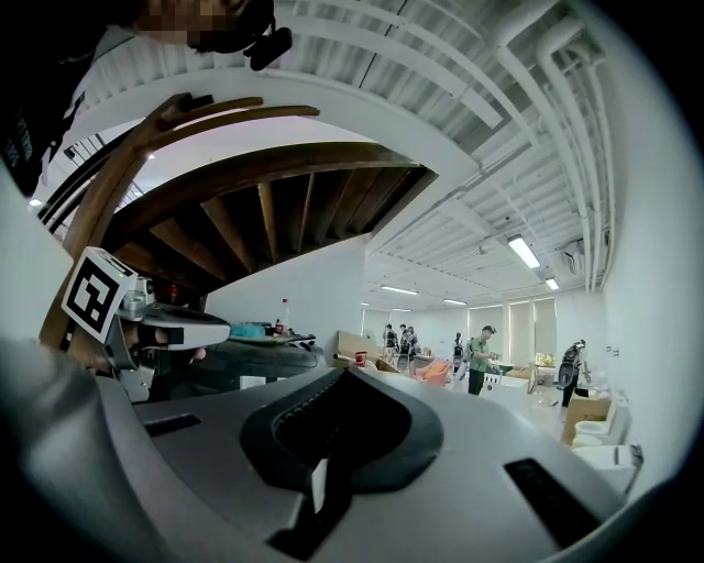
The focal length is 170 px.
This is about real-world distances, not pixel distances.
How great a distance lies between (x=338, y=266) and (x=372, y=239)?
599 mm

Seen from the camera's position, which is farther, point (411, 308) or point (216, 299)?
point (411, 308)

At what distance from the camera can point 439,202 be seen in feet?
4.297

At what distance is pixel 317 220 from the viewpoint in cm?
142.9

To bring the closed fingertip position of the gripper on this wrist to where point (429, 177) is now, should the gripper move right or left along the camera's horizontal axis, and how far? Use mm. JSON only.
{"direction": "right", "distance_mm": 669}

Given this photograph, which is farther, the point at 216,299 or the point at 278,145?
the point at 216,299

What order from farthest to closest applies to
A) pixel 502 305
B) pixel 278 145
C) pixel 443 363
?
1. pixel 502 305
2. pixel 443 363
3. pixel 278 145

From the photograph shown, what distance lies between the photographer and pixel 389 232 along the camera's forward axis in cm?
193.6

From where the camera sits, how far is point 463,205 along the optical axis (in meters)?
1.537

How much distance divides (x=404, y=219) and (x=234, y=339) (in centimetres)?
176.4

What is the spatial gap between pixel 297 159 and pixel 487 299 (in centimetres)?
588.8

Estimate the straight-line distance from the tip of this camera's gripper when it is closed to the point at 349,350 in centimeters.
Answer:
183.3

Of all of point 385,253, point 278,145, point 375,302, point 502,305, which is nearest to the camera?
point 278,145

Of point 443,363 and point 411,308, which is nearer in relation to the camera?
point 443,363

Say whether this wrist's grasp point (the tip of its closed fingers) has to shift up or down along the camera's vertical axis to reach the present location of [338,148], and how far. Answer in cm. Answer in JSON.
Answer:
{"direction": "up", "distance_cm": 79.3}

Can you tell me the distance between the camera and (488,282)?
11.750 ft

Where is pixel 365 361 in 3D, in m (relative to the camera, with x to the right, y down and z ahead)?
(0.143, 0.680, 1.398)

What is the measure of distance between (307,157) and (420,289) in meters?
4.928

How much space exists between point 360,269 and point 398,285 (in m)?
2.953

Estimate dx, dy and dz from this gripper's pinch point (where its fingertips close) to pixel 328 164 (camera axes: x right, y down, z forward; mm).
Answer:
(-98, -648, 597)

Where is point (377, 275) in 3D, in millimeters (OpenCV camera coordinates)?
(723, -252, 4209)

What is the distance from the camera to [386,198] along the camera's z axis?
142.2 centimetres

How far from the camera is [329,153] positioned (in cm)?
71.8

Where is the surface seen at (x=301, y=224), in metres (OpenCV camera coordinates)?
(-0.372, -0.471, 1.217)

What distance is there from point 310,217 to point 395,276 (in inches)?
123.95

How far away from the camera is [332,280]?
6.510 ft

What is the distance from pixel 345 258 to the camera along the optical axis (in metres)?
2.095
